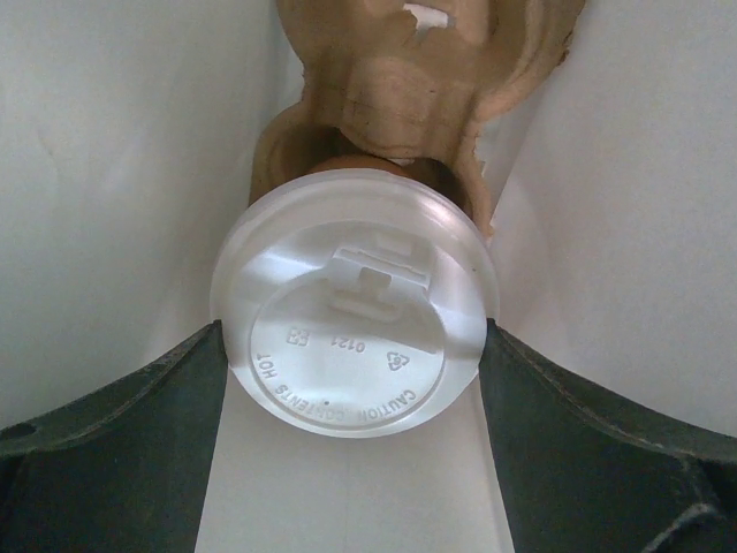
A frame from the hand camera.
1. Pixel (615, 493) from pixel (440, 313), distance? [cm] Leave out the unit.
7.4
2. Judging from the image, how far is pixel (260, 389) from pixel (84, 529)? [cm] Leave out the unit.
8.6
3. How far is pixel (451, 341) from where the picture was taken? [cm] Leave out the unit.
14.4
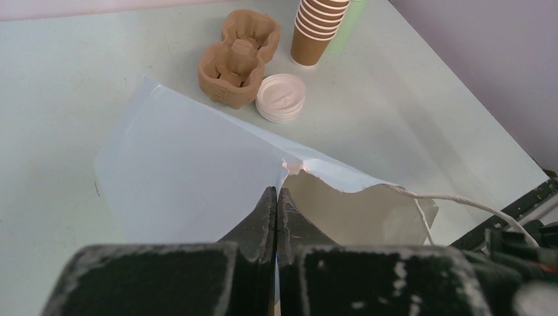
4. Pixel (512, 63) from pixel (407, 99), distance? [cm] Leave out the unit.
29.4
5. Judging from the image, how far is pixel (78, 221) from pixel (334, 108)? [cm] Leave out the unit.
48.5
6. How far is pixel (334, 108) from where the picture was taken? [cm] Leave out the unit.
59.4
